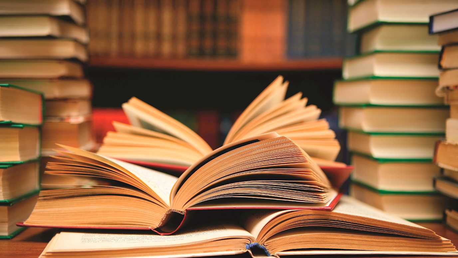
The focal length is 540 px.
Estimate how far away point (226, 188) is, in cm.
49.4
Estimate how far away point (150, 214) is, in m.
0.49
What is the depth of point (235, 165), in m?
0.49
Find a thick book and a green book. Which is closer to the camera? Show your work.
Thick book: pixel (187, 192), depth: about 49.0 cm
Green book: pixel (386, 92), depth: about 62.4 cm
Compare the depths: 49.0 < 62.4
Answer: thick book
